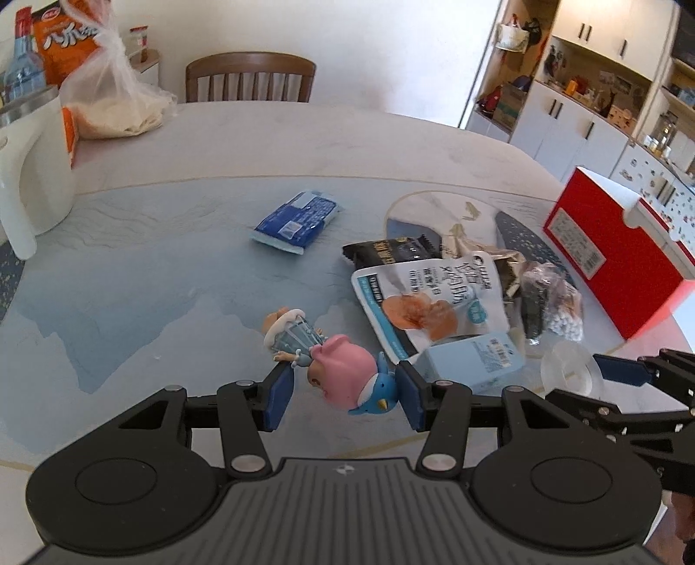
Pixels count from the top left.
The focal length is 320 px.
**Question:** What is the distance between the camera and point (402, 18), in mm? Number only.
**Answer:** 862

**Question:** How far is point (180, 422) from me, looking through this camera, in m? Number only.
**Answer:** 0.076

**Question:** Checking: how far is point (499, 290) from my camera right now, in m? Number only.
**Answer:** 0.240

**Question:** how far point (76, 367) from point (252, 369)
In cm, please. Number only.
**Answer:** 13.0

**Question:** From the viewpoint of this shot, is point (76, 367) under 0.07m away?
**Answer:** No

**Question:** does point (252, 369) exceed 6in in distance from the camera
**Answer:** Yes

